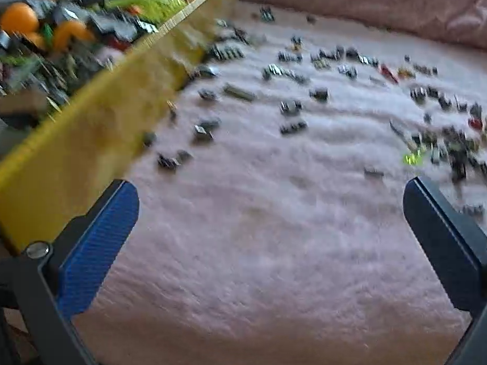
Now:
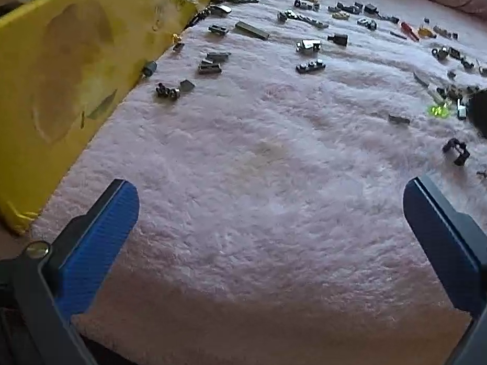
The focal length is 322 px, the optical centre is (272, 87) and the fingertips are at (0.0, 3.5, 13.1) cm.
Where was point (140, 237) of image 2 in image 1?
[157, 291]
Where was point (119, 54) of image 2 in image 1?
[123, 135]
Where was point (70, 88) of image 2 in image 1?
[87, 174]
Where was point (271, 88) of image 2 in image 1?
[258, 152]
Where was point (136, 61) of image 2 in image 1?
[137, 132]
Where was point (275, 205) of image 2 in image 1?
[264, 260]
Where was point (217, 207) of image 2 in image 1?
[217, 264]
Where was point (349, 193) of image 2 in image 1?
[328, 245]
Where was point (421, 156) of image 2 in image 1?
[393, 205]
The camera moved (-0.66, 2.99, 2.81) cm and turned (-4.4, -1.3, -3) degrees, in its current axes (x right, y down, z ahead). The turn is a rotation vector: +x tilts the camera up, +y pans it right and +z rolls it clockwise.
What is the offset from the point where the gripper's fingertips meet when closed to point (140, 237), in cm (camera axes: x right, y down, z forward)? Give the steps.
Same point in image 1: (157, 291)
Lens distortion: too large to triangulate
Depth by eye ≈ 11.8 cm
Right of the camera ≈ -5.6 cm
Down from the camera ≈ 6.3 cm
From the fingertips = (right, down, depth) - fingertips = (-5.6, 6.3, 11.8) - (0.0, 3.5, 13.1) = (-5.6, 2.8, -1.3) cm
Between the fingers? no
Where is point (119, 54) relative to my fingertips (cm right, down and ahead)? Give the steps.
Same point in image 1: (123, 135)
Lens distortion: too large to triangulate
Depth by eye ≈ 16.4 cm
Right of the camera ≈ -8.5 cm
Down from the camera ≈ -1.8 cm
From the fingertips = (right, down, depth) - fingertips = (-8.5, -1.8, 16.4) - (0.0, 3.5, 13.1) = (-8.5, -5.3, 3.3) cm
Between the fingers? no
